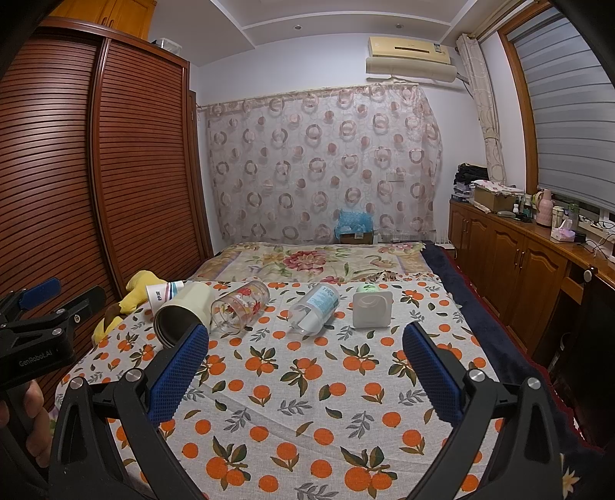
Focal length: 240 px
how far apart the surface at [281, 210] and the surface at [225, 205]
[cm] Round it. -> About 62 centimeters
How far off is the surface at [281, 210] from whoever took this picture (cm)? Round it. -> About 227 centimeters
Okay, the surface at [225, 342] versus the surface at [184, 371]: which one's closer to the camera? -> The surface at [184, 371]
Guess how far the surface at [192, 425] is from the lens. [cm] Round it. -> About 20 centimeters
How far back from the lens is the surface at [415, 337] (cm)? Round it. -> About 10 centimeters
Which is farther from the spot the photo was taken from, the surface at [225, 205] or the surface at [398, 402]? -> The surface at [225, 205]
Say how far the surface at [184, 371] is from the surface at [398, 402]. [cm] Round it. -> About 24 centimeters
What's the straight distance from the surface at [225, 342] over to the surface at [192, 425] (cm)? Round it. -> About 16 centimeters
